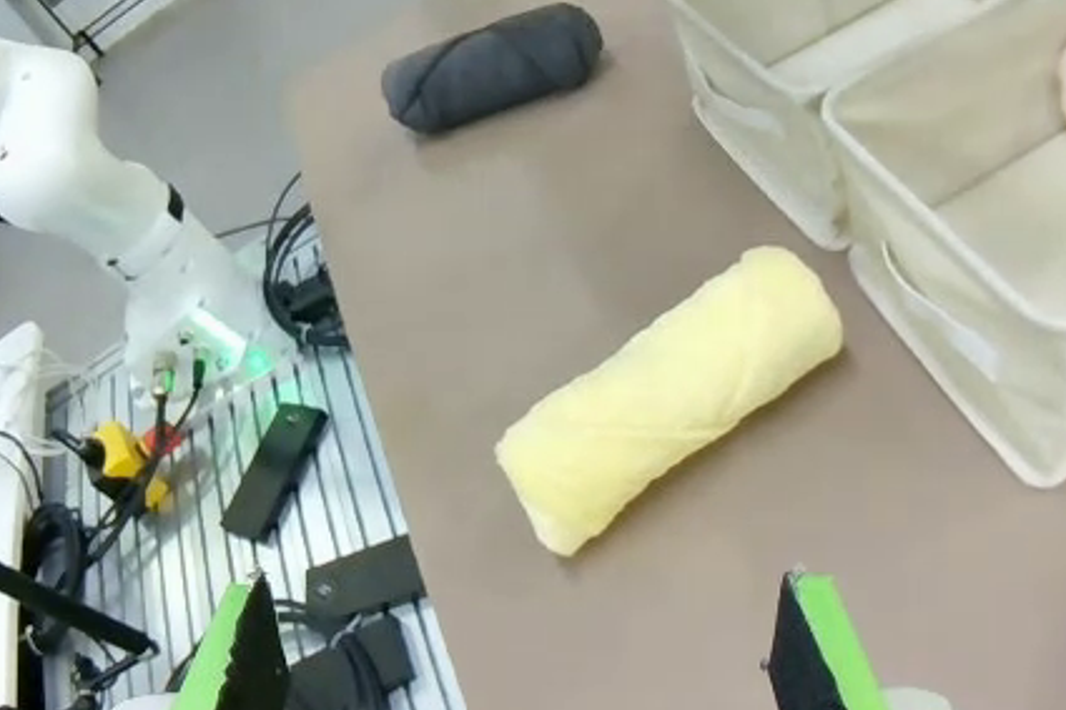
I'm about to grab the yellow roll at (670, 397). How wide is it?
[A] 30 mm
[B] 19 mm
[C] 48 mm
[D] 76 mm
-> D
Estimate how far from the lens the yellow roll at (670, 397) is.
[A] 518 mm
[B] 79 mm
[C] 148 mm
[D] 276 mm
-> A
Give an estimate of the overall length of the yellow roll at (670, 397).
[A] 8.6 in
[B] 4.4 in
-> A
